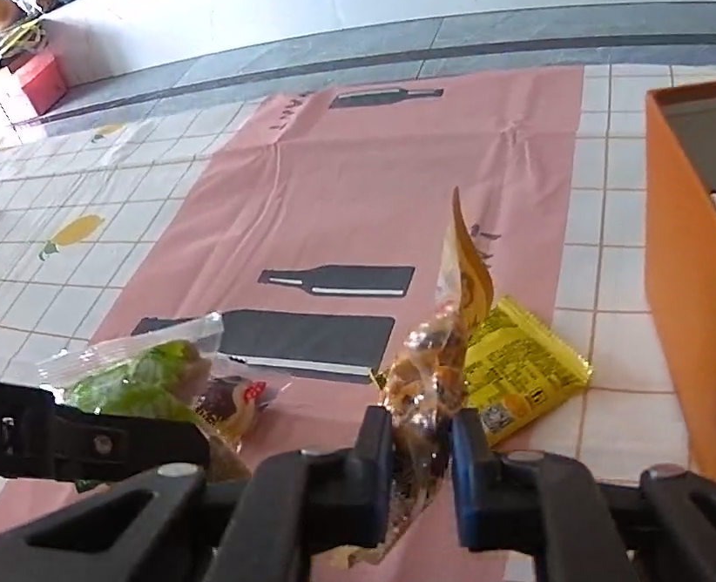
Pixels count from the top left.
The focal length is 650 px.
As far as I can tell, point x=602, y=192 is 370 millimeters from the camera.
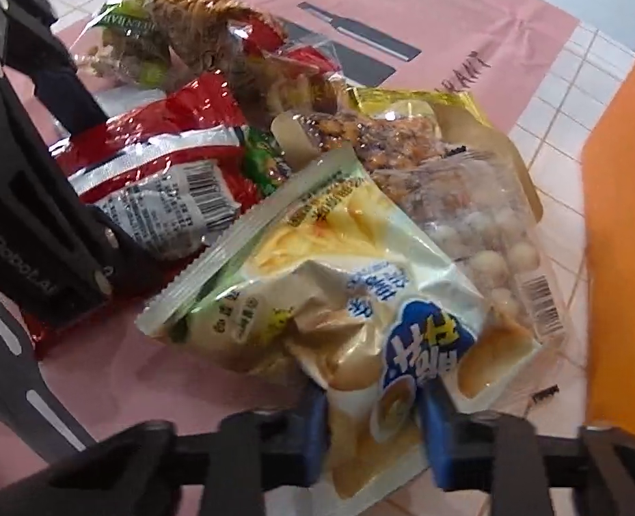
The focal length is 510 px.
As far as I can tell, point x=560, y=448 is 80 millimeters from the camera.
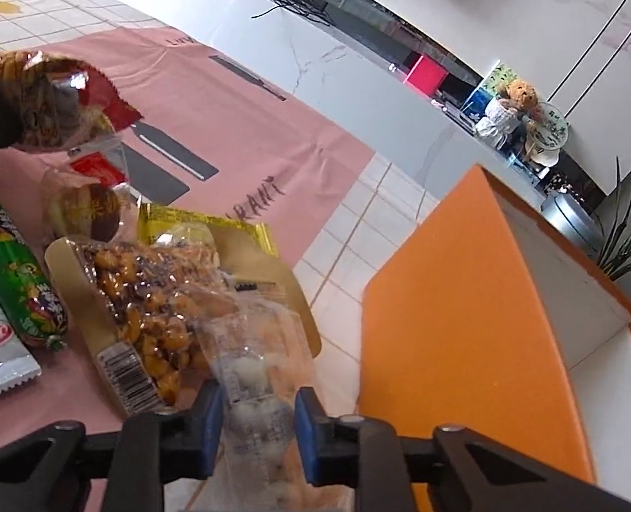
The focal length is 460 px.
As far as I can tell, point x=498, y=47 is 1563 millimeters from the camera.
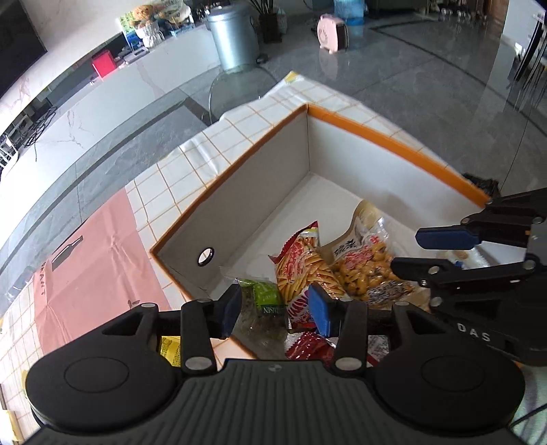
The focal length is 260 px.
As far as I can tell, point x=151, y=170 is 386 millimeters from the camera.
